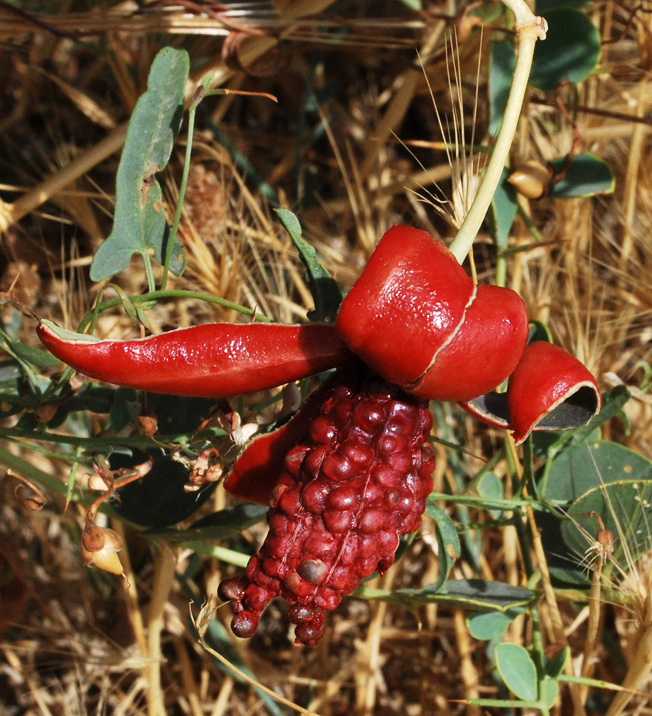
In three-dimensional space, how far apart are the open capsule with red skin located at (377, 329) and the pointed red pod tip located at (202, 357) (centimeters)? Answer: It's about 2.3 cm.
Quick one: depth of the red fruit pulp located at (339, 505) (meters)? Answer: Looks like 0.138 m.
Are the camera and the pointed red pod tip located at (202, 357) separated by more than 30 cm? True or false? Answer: False.
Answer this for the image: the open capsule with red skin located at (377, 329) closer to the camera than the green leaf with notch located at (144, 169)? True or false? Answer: True.
